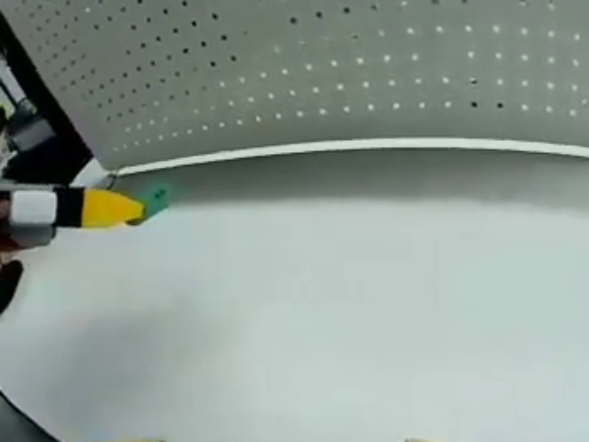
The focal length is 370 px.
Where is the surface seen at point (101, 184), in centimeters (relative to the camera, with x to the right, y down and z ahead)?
(-32.7, -7.1, 56.4)

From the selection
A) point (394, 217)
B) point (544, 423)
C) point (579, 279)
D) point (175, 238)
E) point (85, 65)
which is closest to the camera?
point (544, 423)

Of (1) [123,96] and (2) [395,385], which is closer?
(2) [395,385]

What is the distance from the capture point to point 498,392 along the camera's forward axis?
176 millimetres

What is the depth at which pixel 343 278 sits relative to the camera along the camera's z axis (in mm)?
274

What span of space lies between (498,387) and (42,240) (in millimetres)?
311

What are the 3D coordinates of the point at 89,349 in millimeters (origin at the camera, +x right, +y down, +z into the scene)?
(-201, 120, 301)

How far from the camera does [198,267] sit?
333 millimetres

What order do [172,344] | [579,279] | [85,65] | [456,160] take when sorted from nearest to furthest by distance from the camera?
[579,279] < [172,344] < [456,160] < [85,65]

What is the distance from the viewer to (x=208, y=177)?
0.448 meters

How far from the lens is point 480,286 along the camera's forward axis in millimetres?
232

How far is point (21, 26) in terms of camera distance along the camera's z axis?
1.201 ft

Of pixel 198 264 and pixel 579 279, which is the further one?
pixel 198 264

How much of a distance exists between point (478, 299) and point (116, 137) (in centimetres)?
50.8

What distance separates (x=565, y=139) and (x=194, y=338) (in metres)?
0.397

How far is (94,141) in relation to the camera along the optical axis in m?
0.517

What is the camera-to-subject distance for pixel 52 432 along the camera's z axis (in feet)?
0.780

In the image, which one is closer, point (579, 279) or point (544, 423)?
point (544, 423)

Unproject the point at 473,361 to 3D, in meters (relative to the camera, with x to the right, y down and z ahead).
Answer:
(0.113, 0.083, 0.195)

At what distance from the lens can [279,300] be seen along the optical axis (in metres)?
0.277

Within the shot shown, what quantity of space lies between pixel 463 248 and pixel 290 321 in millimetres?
143

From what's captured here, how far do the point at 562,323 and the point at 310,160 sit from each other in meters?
0.297

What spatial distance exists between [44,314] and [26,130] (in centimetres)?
273.6
